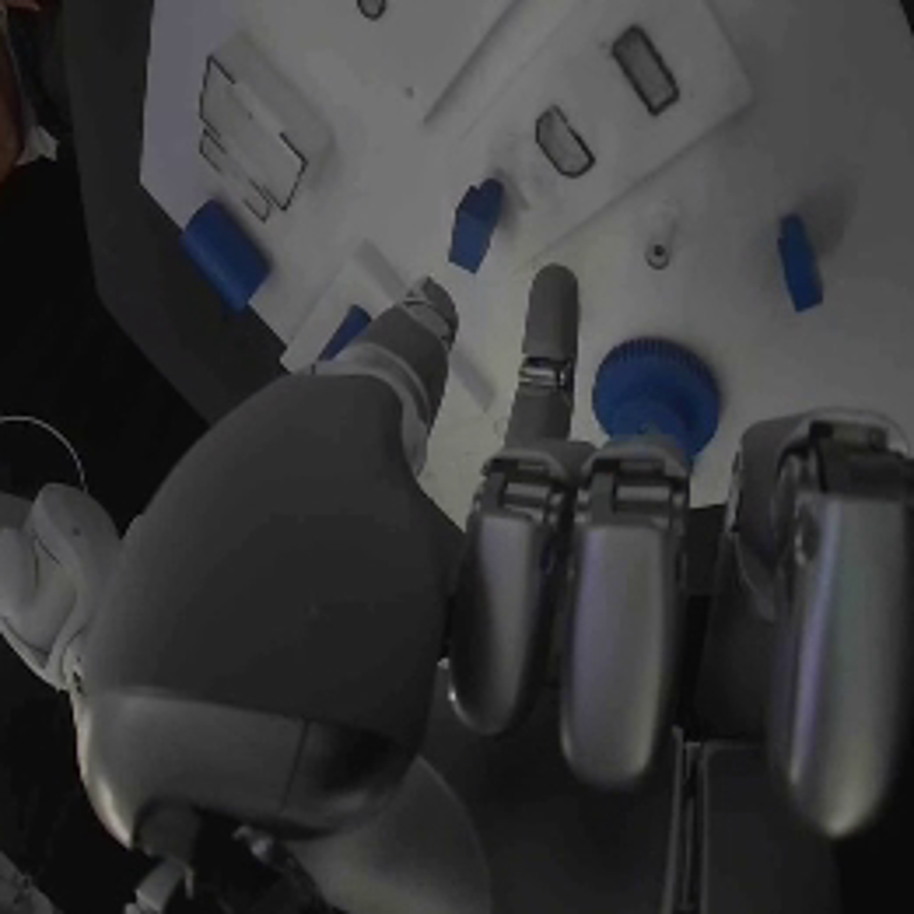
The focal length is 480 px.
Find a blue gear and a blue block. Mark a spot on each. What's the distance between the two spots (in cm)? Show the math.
Blue gear: pixel (667, 390), depth ~ 19.1 cm
Blue block: pixel (215, 243), depth ~ 27.7 cm
Difference across the image ~ 24.9 cm
Depth difference = 27.7 - 19.1 = 8.6 cm
Straight-line distance = sqrt(difference across the image**2 + depth difference**2) = sqrt(24.9**2 + 8.6**2) = 26.3 cm
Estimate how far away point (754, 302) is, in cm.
15.8
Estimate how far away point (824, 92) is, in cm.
10.4
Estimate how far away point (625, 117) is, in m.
0.14
